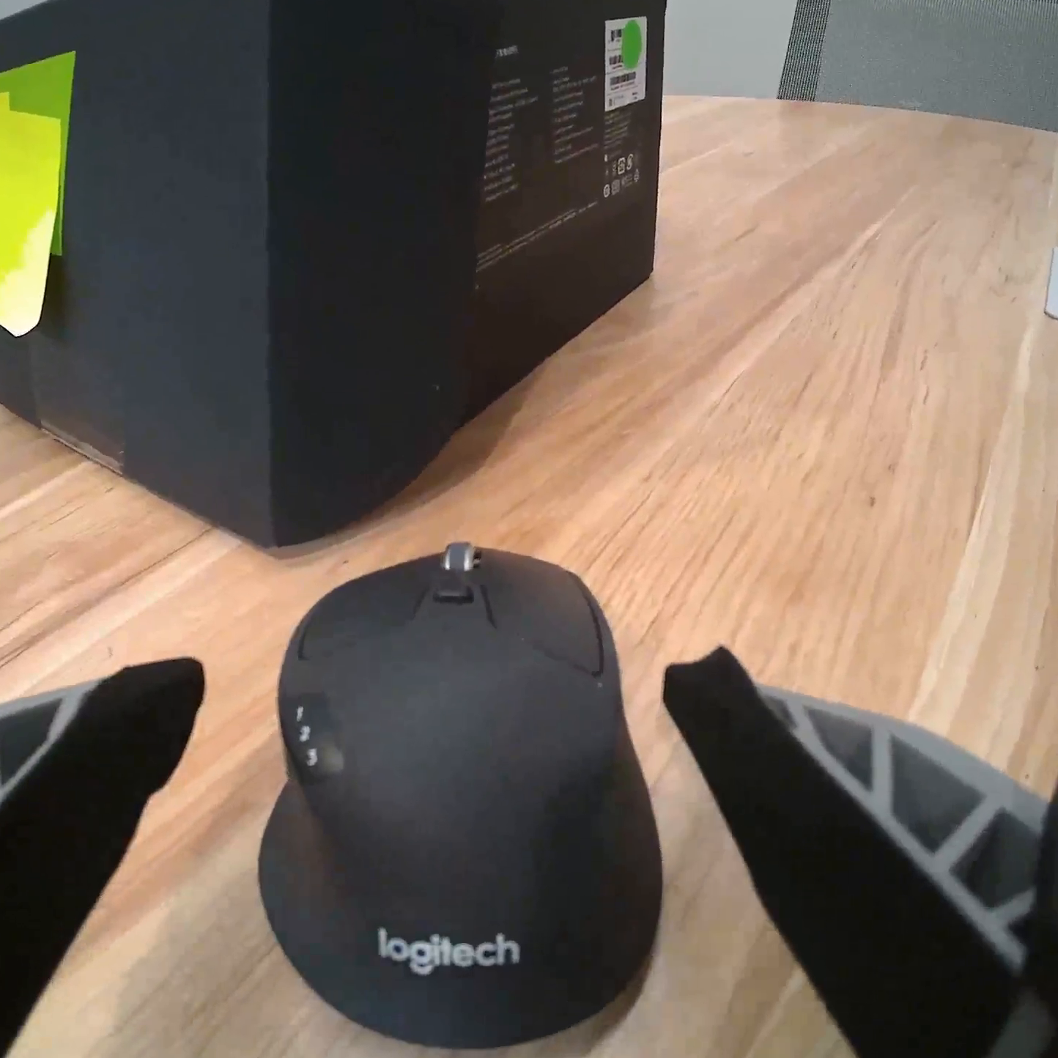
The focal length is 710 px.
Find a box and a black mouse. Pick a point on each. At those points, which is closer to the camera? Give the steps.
Box: pixel (363, 146), depth ≈ 16.6 cm
Black mouse: pixel (461, 842), depth ≈ 9.8 cm
Comparison: 9.8 < 16.6
Closer: black mouse
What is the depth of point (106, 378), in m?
0.230
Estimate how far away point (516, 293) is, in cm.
25.3
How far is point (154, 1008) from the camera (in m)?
0.110
